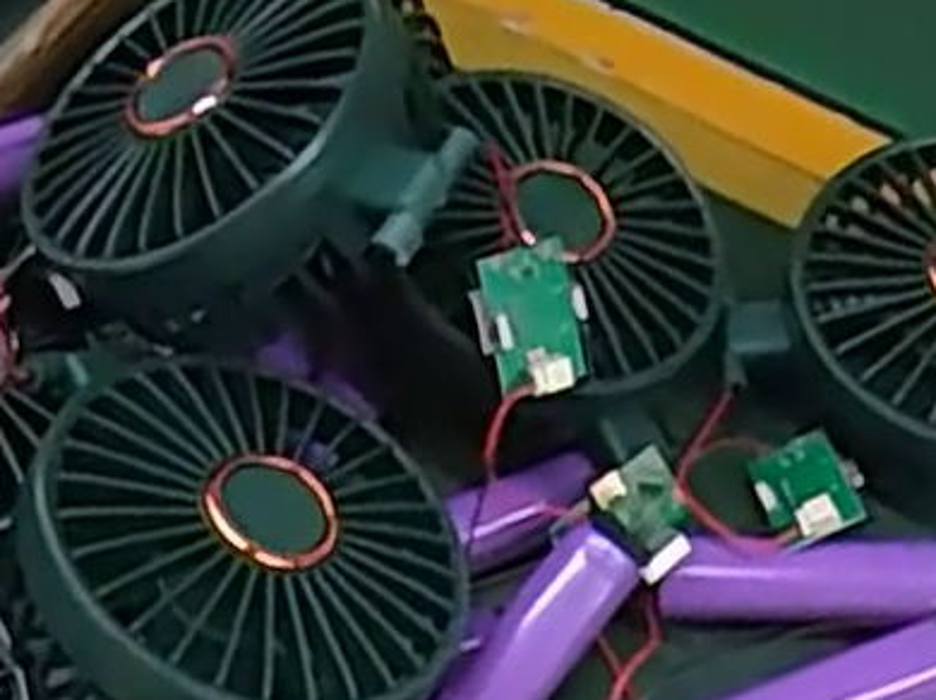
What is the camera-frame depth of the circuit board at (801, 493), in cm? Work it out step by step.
Opposite edges: (788, 440), (832, 536)
True size across the line of sight ≈ 2.4 cm
Size in the image = √((832 - 788)² + (536 - 440)²) = 106 px
Focal length ≈ 1720 px
Distance = focal length × true size / size in the image = 1720 × 2.4 / 106 = 38.9 cm
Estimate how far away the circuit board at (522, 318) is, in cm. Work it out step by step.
Opposite edges: (533, 241), (533, 398)
True size across the line of sight ≈ 3.3 cm
Size in the image = 398 - 241 = 157 px
Distance = focal length × true size / size in the image = 1720 × 3.3 / 157 = 36.2 cm
